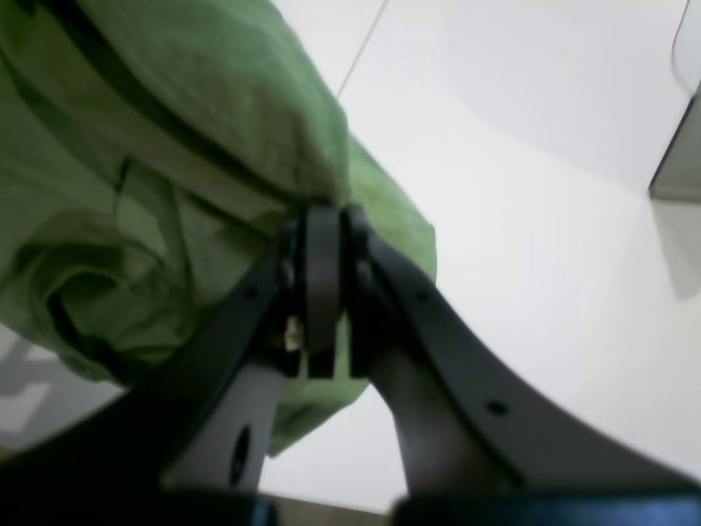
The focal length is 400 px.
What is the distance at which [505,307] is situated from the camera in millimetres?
377

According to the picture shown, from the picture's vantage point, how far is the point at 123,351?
21.7 cm

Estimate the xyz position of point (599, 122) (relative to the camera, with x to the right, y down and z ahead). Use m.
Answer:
(0.224, -0.126, 0.368)

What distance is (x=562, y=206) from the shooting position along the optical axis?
37.5 centimetres

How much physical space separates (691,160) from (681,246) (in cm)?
11.6

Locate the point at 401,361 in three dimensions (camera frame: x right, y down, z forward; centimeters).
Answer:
(1.0, 1.9, 7.8)

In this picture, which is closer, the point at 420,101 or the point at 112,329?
the point at 112,329

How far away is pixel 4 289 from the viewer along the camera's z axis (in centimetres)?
20.1

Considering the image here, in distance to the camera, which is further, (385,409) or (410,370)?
(385,409)

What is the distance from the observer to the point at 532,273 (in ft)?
1.246

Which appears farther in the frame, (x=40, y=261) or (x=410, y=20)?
(x=410, y=20)

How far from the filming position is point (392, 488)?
1.232 feet

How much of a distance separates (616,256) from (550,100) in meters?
0.185

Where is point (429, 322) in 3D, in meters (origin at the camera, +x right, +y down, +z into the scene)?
(0.015, 0.011, 0.075)

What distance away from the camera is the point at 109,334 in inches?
8.41

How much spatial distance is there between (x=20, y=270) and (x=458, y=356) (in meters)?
0.227

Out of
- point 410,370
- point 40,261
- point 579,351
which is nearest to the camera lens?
point 410,370

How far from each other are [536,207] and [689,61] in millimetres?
220

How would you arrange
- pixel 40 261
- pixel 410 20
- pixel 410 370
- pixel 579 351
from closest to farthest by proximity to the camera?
pixel 410 370 → pixel 40 261 → pixel 410 20 → pixel 579 351

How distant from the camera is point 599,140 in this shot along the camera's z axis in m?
0.373

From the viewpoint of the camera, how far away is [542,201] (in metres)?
0.363

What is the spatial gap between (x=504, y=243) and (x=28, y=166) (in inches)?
13.28

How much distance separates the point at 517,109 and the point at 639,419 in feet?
1.430
